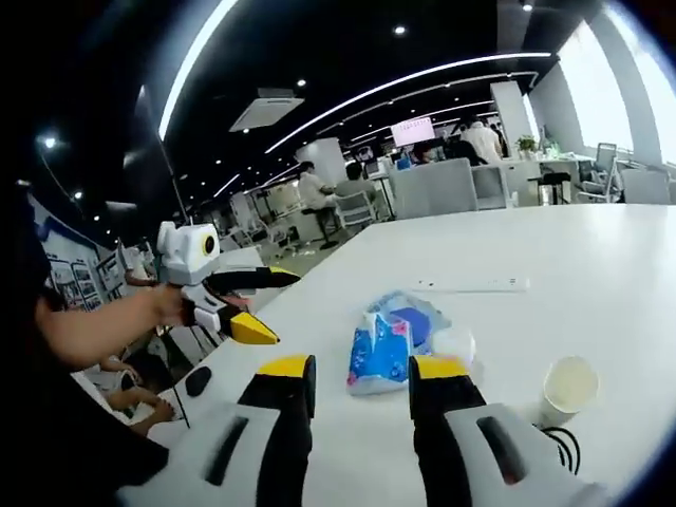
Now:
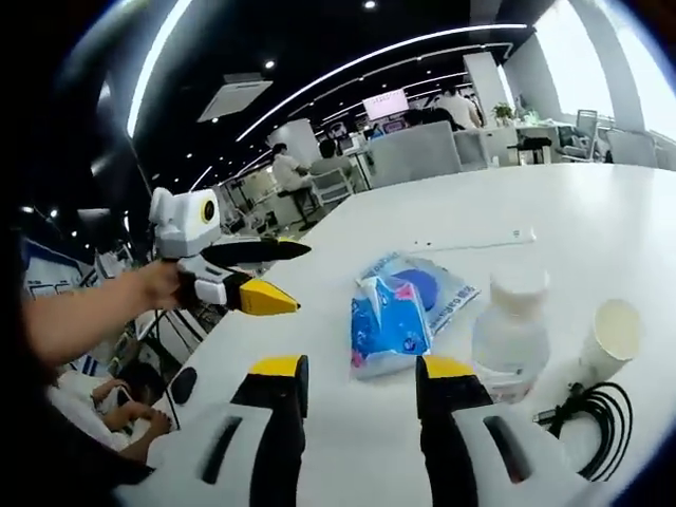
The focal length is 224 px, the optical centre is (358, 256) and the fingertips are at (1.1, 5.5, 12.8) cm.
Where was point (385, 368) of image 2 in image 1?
[374, 388]
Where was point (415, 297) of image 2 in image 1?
[408, 333]
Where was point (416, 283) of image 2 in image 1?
[411, 322]
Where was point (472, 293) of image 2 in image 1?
[456, 335]
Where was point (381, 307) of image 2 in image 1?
[377, 339]
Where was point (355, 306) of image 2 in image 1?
[357, 335]
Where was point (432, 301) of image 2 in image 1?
[423, 338]
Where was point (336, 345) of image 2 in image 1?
[337, 366]
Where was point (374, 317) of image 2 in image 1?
[370, 346]
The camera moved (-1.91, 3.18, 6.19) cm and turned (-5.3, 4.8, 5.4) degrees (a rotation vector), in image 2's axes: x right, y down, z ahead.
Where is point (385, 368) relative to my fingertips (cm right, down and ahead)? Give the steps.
Same point in image 1: (374, 388)
Lens distortion: large, but it has little effect on this depth
Corrected for the turn = (374, 388) rotated by (5.3, -4.8, -5.4) degrees = (366, 360)
Shift in x = 366 − 385 = -19 px
Pixels from centre = 366 − 358 = 8 px
Depth = (focal length × move right − pixels from centre × move ahead) / shift = (224 × (-1.91) − 8 × 6.19) / (-19) = (-427.84 − 49.52) / (-19) = -477.36 / (-19) = 25.1 cm
Right of the camera ≈ 3.4 cm
Down from the camera ≈ 13.7 cm
Offset = (right, down, depth) − fingertips = (3.4, 13.7, 25.1) − (1.1, 5.5, 12.8) = (2.3, 8.2, 12.3) cm
Would closing now pinch that exact spot? no
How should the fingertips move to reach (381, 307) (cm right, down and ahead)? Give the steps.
Same point in image 1: (377, 339)
Lens distortion: too large to triangulate
Depth by eye ≈ 30.4 cm
Right of the camera ≈ 3.2 cm
Down from the camera ≈ 7.1 cm
Offset = (right, down, depth) − fingertips = (3.2, 7.1, 30.4) − (1.1, 5.5, 12.8) = (2.1, 1.6, 17.6) cm
Would closing now pinch that exact spot? no
